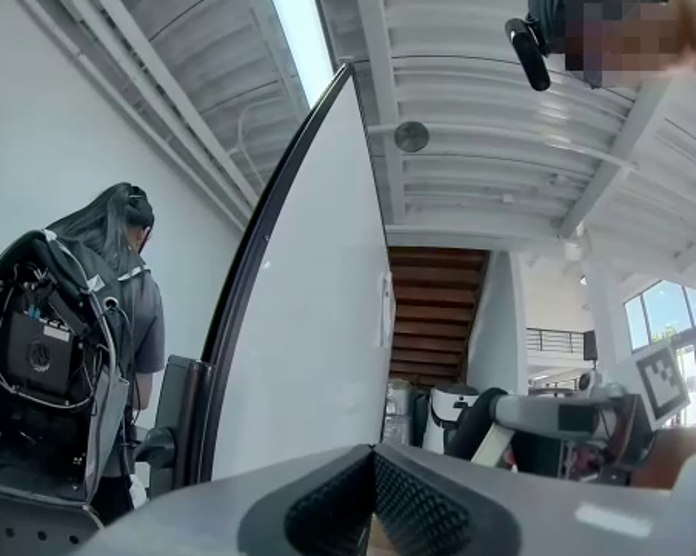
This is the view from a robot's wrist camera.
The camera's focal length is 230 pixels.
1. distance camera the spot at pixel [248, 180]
1.95 m
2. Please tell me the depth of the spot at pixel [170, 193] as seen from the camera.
1.61 m
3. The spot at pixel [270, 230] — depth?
0.21 m
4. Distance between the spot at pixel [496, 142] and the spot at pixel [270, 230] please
1.94 m
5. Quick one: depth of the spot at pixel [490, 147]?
1.49 m
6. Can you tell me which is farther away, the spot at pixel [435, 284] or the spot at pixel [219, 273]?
the spot at pixel [435, 284]
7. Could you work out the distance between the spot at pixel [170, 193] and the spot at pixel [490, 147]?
2.43 m
